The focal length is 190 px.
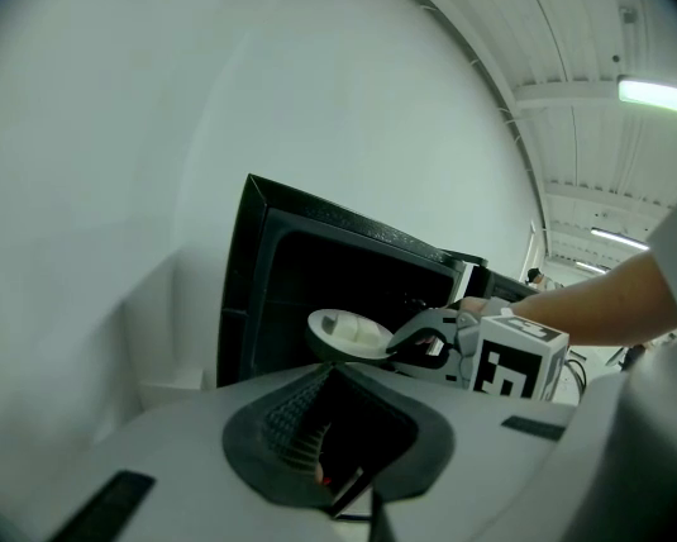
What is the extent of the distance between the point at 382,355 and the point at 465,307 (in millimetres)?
127

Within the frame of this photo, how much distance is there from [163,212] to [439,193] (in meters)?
1.13

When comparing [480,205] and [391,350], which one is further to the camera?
[480,205]

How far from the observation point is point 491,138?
1094 mm

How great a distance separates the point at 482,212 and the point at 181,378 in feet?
6.20

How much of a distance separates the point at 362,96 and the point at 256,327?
2.791 ft

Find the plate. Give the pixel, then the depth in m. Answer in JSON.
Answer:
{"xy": [347, 331], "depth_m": 0.263}

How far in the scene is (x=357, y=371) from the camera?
0.09 meters

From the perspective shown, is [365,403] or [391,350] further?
[391,350]

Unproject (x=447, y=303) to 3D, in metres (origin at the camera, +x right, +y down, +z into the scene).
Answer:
(0.200, 0.059, 0.323)

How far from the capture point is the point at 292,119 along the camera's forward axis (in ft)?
1.63

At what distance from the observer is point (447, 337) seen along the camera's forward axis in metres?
0.18

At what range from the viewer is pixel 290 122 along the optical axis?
1.631 feet

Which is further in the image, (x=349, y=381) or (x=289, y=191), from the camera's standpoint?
(x=289, y=191)

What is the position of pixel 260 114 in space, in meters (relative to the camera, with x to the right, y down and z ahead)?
(-0.230, -0.465, 0.448)

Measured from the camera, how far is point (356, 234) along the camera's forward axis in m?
0.18

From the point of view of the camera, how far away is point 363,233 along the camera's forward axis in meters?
0.19

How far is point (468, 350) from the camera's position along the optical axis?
15.1cm
